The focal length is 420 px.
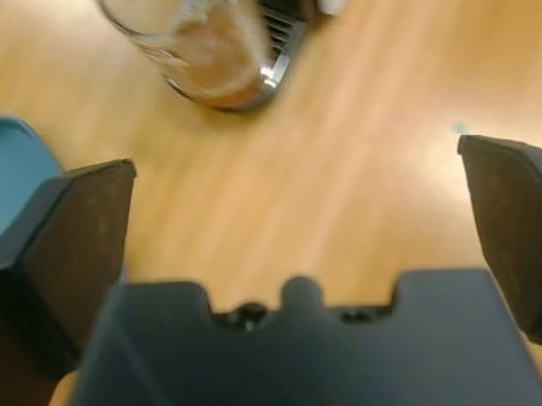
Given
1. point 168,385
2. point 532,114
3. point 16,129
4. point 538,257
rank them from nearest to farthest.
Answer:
point 168,385
point 538,257
point 532,114
point 16,129

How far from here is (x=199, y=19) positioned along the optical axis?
0.183 meters

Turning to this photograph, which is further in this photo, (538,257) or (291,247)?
(291,247)

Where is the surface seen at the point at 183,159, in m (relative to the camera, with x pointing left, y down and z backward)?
(0.059, -0.030, -0.292)

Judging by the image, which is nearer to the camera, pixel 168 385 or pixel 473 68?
pixel 168 385

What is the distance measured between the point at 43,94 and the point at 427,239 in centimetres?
29.1

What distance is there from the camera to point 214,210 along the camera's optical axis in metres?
0.282

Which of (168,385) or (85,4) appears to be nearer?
(168,385)

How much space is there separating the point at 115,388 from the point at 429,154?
0.251m

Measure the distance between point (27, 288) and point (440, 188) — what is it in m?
0.236

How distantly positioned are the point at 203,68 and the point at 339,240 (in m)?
0.130

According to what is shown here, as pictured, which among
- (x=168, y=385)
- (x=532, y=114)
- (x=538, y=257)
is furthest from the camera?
(x=532, y=114)

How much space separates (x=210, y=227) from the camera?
11.02 inches

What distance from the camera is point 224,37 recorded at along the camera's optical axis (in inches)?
7.98

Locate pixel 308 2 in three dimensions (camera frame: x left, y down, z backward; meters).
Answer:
(-0.023, -0.124, -0.255)

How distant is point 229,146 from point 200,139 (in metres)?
0.021

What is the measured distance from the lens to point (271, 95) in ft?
0.900

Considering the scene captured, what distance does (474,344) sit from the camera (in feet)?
0.157

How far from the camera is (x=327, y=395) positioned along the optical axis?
0.045 meters

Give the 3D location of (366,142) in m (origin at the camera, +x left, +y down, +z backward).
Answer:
(-0.063, -0.040, -0.272)

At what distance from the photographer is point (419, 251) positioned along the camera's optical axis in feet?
0.832

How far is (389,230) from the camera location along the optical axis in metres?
0.259

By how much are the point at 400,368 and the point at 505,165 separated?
6.8 cm
